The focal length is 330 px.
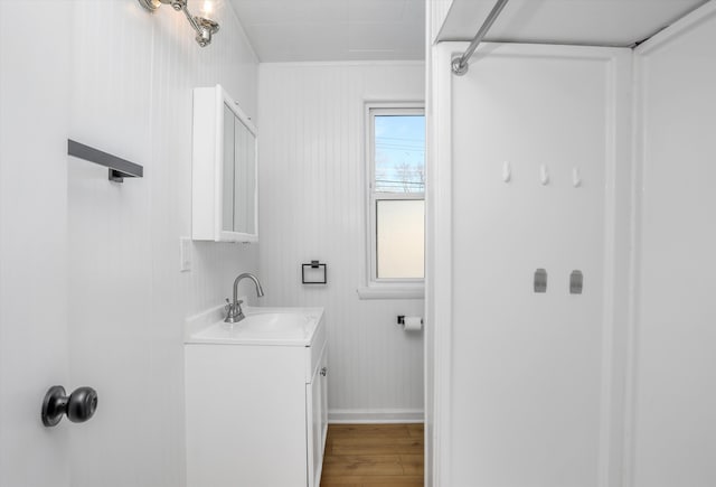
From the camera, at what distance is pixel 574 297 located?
3.82ft

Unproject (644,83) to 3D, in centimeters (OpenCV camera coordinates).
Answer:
(97, -54, 112)

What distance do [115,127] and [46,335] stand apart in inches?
26.8

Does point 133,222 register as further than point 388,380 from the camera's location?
No

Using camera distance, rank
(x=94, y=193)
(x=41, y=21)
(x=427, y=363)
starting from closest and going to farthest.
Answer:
(x=41, y=21) → (x=94, y=193) → (x=427, y=363)

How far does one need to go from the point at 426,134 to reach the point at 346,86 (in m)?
1.41

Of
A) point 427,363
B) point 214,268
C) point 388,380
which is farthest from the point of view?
point 388,380

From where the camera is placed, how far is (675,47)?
3.34ft

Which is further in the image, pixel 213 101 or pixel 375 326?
pixel 375 326

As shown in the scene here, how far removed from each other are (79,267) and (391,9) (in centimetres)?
196

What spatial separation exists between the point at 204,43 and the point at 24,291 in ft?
3.88

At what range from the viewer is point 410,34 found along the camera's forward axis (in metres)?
2.11

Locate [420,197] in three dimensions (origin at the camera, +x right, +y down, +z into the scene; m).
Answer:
(0.47, -0.35, 2.49)

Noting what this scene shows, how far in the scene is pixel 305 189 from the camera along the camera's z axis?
7.89 feet

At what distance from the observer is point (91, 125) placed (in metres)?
0.88

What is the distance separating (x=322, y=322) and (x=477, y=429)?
3.07ft

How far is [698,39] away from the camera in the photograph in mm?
946

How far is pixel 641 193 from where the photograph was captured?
1.13m

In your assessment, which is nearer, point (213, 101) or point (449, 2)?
point (449, 2)

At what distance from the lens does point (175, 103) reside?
127 cm

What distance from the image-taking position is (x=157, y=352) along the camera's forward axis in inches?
46.0

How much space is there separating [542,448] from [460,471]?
30 centimetres

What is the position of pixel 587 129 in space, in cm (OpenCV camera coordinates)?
(80, -40, 116)
